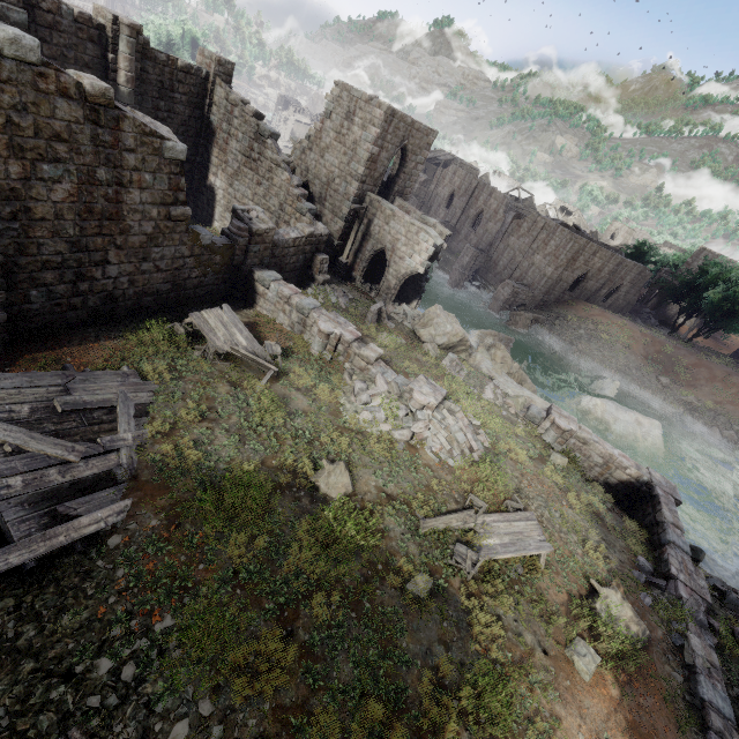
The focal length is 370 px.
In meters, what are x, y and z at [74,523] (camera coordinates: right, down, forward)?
(-5.54, 2.89, 6.94)

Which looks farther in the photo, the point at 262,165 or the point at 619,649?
the point at 262,165

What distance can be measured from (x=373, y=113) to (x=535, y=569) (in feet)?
74.4

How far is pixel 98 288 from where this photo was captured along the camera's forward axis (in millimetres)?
11539

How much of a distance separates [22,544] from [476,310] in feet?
131

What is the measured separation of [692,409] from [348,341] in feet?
119

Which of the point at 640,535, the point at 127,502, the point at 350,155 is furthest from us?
the point at 350,155

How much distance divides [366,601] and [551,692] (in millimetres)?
4250

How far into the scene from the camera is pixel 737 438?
31391 mm

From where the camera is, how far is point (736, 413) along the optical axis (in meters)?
33.5

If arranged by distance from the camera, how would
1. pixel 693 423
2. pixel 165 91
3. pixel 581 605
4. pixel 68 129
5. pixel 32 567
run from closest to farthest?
pixel 32 567, pixel 68 129, pixel 581 605, pixel 165 91, pixel 693 423

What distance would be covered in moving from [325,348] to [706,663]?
14479 mm

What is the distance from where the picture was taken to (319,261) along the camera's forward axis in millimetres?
20141

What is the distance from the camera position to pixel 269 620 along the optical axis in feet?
23.1

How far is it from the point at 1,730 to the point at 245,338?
10506 millimetres

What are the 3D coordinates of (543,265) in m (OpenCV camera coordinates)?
(19.83, -11.92, 42.16)

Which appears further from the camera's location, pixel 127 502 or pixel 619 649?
pixel 619 649

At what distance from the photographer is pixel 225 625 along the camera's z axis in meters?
6.59

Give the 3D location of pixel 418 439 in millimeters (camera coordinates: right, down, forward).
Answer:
(1715, 2442, 12914)

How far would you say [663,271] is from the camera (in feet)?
175

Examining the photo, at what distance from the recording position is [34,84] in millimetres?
7773

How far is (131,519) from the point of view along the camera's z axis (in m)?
7.67
